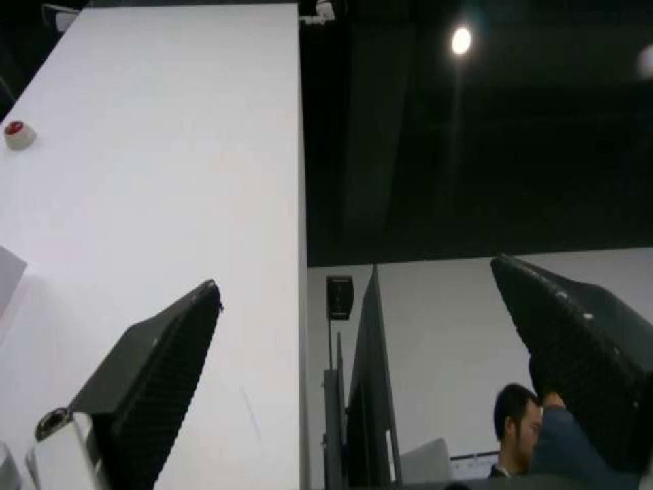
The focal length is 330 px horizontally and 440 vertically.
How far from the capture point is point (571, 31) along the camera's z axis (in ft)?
6.862

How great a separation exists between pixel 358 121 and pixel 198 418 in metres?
1.854

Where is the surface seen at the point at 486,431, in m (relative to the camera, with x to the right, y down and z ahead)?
(1.152, 1.014, 2.435)

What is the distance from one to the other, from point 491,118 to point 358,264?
1.366 metres

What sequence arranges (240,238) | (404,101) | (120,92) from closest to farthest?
(240,238) < (120,92) < (404,101)

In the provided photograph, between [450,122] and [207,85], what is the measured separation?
1.695 meters

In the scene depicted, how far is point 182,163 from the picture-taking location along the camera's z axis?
3.629 feet

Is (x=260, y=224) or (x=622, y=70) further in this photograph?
(x=622, y=70)

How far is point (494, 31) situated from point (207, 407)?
2.213m

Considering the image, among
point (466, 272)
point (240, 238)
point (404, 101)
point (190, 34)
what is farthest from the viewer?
point (466, 272)

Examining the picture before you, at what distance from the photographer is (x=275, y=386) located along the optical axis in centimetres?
78.6

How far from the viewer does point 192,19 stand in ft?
5.079

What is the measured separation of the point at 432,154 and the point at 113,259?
214.2cm

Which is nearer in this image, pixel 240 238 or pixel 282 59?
pixel 240 238

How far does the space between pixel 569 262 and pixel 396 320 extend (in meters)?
1.762

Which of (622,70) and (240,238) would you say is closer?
(240,238)

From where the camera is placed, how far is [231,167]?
1.110 m

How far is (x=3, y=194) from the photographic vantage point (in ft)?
3.306

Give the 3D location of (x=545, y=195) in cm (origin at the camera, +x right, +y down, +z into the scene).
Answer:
(180.4, -32.1, 278.4)

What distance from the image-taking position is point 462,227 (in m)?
2.896

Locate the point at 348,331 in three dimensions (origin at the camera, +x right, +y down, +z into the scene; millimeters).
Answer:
(159, 509, 2682)

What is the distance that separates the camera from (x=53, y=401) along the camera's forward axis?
2.424ft

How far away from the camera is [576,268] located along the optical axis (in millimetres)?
3112
